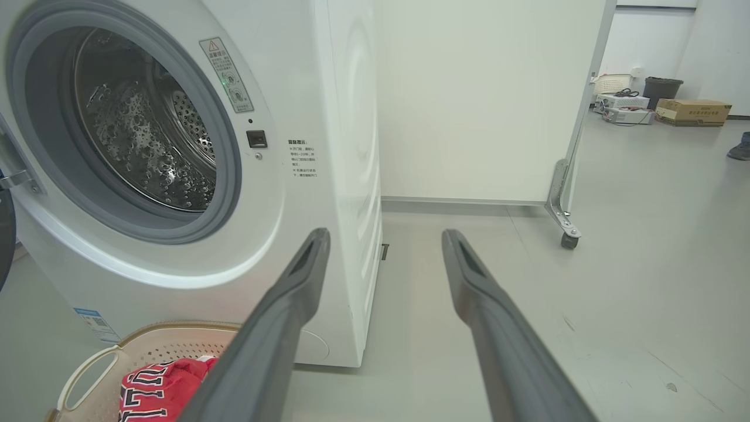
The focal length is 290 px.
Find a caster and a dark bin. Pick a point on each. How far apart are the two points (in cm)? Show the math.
Caster: at (569, 242), depth ≈ 88.4 cm
Dark bin: at (662, 87), depth ≈ 229.9 cm
Difference in the image plane ≈ 224.5 cm
Depth difference = 229.9 − 88.4 = 141.5 cm
Total distance = √(difference in the image plane² + depth difference²) = √(224.5² + 141.5²) = 265.4 cm
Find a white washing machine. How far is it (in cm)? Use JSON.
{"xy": [230, 166], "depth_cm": 37.2}
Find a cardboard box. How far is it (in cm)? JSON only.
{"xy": [678, 112], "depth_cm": 210.2}
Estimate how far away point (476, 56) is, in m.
0.803
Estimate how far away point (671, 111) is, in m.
2.164
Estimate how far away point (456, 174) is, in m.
0.994
